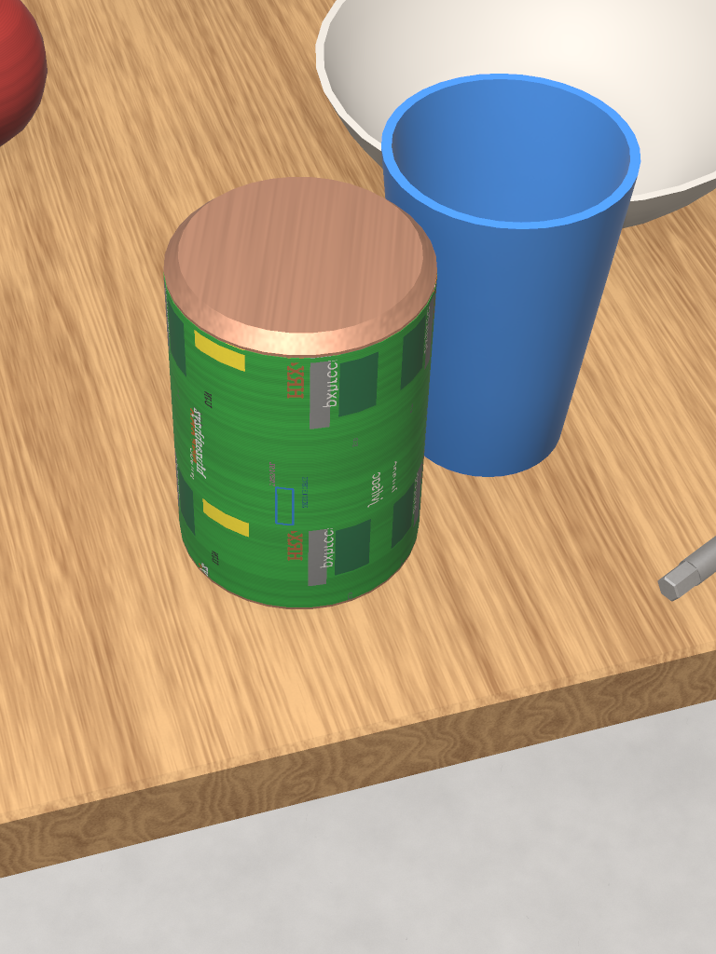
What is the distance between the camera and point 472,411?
1.886 ft

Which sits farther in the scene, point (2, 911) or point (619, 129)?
point (2, 911)

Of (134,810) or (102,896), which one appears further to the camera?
(102,896)

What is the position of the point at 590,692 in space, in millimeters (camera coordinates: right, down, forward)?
(68, 64, 551)

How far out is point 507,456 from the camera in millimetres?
592

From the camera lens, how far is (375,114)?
2.313 ft

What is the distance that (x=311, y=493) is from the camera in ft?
1.698

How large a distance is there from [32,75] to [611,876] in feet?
2.929

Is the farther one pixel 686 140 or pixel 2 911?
pixel 2 911

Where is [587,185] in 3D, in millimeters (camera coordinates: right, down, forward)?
(70, -89, 569)

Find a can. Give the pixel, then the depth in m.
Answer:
[299,388], 0.489 m

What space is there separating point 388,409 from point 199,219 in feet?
0.241

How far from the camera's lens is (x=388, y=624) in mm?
556

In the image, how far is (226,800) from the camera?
1.745 ft

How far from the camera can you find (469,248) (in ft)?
1.711

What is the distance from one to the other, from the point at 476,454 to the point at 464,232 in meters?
0.095

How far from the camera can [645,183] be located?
70.1 cm

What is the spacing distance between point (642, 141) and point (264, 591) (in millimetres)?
273
